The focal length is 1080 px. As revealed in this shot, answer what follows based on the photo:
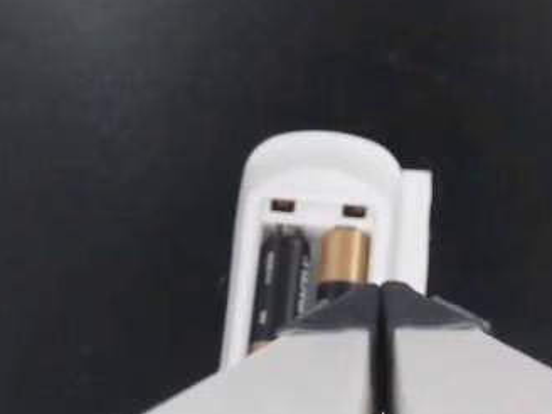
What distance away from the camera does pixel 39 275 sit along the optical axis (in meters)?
0.327

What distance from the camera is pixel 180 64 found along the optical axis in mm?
355

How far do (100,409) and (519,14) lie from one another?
0.606 feet

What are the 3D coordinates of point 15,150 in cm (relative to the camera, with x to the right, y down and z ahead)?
(-8.0, -1.7, 34.6)

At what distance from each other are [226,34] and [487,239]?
0.361 feet

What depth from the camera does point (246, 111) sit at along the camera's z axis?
1.136 ft

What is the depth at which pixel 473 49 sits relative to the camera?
0.351 metres

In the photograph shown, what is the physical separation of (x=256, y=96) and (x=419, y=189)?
0.202ft

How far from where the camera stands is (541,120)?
1.110 feet

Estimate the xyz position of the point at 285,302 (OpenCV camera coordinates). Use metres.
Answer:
(0.003, 0.026, 0.294)

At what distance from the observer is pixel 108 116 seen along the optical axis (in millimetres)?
349

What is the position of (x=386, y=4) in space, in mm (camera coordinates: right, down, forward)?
(37, -68, 360)

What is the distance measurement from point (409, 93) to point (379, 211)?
0.187 feet

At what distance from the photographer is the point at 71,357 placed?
315mm

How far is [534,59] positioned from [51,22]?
6.25 inches

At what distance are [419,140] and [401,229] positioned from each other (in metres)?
0.038

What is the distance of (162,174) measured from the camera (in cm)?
33.9

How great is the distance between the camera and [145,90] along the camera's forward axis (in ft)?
1.155
